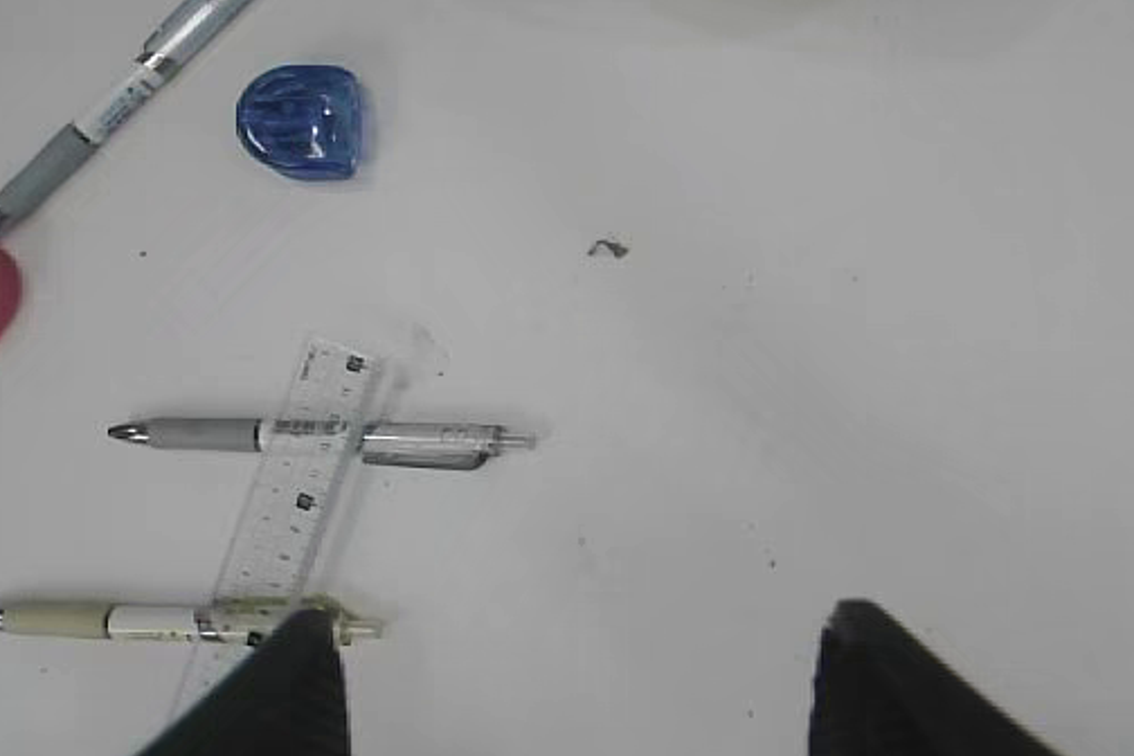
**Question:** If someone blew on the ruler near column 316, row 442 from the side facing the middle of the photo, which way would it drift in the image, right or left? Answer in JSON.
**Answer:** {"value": "left"}

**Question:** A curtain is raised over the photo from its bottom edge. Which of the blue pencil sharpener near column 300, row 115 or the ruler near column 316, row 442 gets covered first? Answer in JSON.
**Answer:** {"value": "the ruler"}

